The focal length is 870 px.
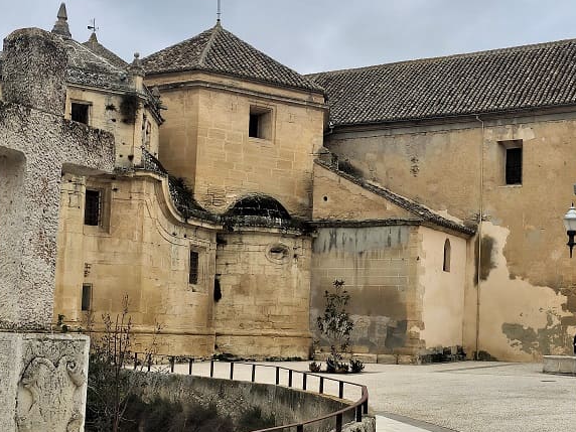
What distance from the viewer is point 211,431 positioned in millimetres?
16409

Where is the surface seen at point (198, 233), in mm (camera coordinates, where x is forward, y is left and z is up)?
(26563, 2671, -526)

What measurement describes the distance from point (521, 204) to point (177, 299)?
11.8 metres

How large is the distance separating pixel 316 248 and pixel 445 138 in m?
6.32

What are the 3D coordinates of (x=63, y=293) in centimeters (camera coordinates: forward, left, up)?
(2242, 564, -197)

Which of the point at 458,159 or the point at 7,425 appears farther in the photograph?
the point at 458,159

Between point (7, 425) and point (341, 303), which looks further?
point (341, 303)

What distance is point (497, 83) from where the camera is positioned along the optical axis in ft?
102

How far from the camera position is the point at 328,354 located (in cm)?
2697

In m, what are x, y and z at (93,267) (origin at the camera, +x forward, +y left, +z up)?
(23.74, 5.20, -1.39)

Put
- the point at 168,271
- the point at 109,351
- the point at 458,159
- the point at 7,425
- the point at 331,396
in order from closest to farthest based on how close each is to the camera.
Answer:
the point at 7,425
the point at 331,396
the point at 109,351
the point at 168,271
the point at 458,159

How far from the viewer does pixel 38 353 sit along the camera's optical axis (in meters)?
4.02

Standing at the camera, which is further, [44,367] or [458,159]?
[458,159]

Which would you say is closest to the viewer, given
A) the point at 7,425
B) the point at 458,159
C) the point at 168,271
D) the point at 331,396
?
the point at 7,425

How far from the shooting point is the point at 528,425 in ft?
40.8

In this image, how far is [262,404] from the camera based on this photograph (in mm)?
15757

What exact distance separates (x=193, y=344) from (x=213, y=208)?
466 centimetres

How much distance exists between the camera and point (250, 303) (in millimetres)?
27055

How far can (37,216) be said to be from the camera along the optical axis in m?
4.33

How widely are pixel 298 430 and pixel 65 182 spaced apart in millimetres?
17553

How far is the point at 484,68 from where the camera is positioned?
3233 centimetres

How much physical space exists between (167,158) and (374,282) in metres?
7.80

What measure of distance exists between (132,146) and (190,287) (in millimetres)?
4503
